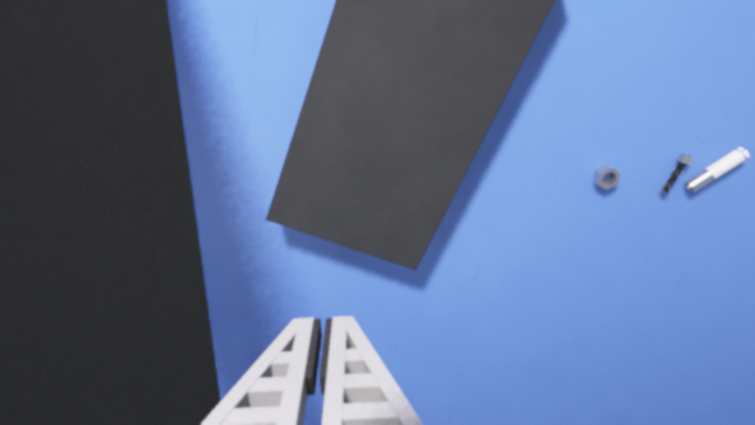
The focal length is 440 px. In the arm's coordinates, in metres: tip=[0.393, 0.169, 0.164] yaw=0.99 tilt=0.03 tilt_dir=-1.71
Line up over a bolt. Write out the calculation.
Bolt: pixel (677, 171)
Spot straight below the gripper: (359, 102)
Error right in the picture ≈ 0.243 m
Error up in the picture ≈ -0.063 m
Picture right, in the arm's axes = (cos(yaw), sin(yaw)) = (cos(0.99), sin(0.99)) = (0.549, 0.836)
Picture up, in the arm's axes = (-sin(yaw), cos(yaw)) = (-0.836, 0.549)
Move = error right × picture right + error up × picture up = 0.243 × (0.549, 0.836) + (-0.063) × (-0.836, 0.549) = (0.186, 0.169) m
Target = tip + move = (0.393, 0.169) + (0.186, 0.169) = (0.579, 0.338) m
Distance to move = √(0.186² + 0.169²) = 0.251 m
Lined up before the move (within 0.02 m)? 0.251 ≥ 0.02, so no
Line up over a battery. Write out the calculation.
Battery: pixel (717, 169)
Spot straight below the gripper: (359, 102)
Error right in the picture ≈ 0.270 m
Error up in the picture ≈ -0.062 m
Picture right, in the arm's axes = (cos(yaw), sin(yaw)) = (cos(0.99), sin(0.99)) = (0.549, 0.836)
Picture up, in the arm's axes = (-sin(yaw), cos(yaw)) = (-0.836, 0.549)
Move = error right × picture right + error up × picture up = 0.270 × (0.549, 0.836) + (-0.062) × (-0.836, 0.549) = (0.200, 0.192) m
Target = tip + move = (0.393, 0.169) + (0.200, 0.192) = (0.593, 0.361) m
Distance to move = √(0.200² + 0.192²) = 0.277 m
Lined up before the move (within 0.02 m)? 0.277 ≥ 0.02, so no
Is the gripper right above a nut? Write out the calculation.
Nut: pixel (611, 180)
Spot straight below the gripper: (359, 102)
Error right in the picture ≈ 0.194 m
Error up in the picture ≈ -0.070 m
Picture right, in the arm's axes = (cos(yaw), sin(yaw)) = (cos(0.99), sin(0.99)) = (0.549, 0.836)
Picture up, in the arm's axes = (-sin(yaw), cos(yaw)) = (-0.836, 0.549)
Move = error right × picture right + error up × picture up = 0.194 × (0.549, 0.836) + (-0.070) × (-0.836, 0.549) = (0.165, 0.124) m
Target = tip + move = (0.393, 0.169) + (0.165, 0.124) = (0.558, 0.293) m
Distance to move = √(0.165² + 0.124²) = 0.206 m
Lined up (within 0.02 m)? 0.206 ≥ 0.02, so no
